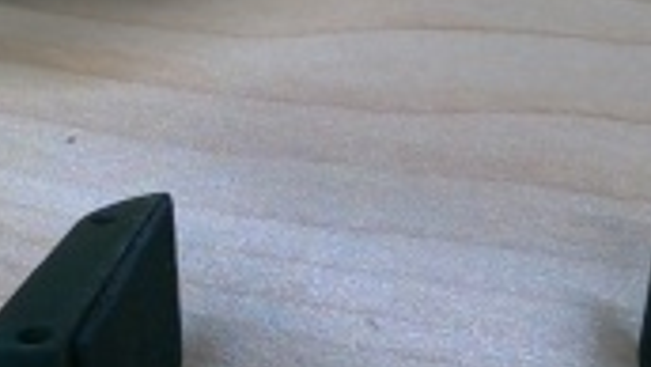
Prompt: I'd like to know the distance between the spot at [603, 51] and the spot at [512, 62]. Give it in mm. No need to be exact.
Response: 15

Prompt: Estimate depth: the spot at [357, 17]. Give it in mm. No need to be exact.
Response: 138

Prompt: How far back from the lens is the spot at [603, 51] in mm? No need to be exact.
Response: 134

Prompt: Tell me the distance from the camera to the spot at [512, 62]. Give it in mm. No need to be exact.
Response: 133

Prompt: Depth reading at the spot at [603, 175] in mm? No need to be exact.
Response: 122

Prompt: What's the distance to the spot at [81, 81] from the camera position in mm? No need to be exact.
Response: 132

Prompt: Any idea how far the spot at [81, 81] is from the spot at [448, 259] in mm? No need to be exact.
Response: 64

